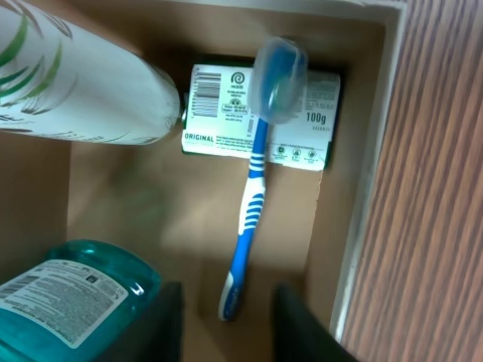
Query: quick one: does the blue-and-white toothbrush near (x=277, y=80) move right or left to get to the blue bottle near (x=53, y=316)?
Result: left
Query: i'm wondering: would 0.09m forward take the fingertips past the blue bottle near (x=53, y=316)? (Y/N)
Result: Y
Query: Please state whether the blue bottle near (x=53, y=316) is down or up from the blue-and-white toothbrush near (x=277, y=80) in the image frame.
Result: down
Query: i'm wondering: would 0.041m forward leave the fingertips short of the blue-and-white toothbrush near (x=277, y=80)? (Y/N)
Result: Y
